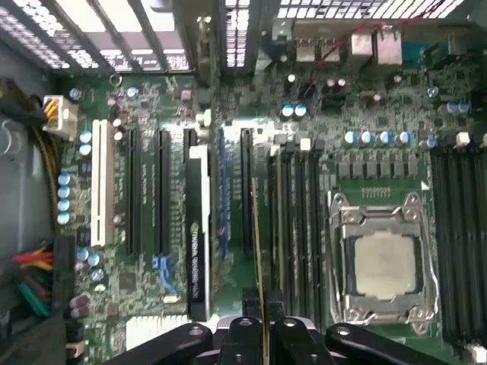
required jaw opening for the CPU socket at (383,262) ... 0.077 m
the black expansion card at (198,228) vs the CPU socket at (383,262) closest ... The black expansion card
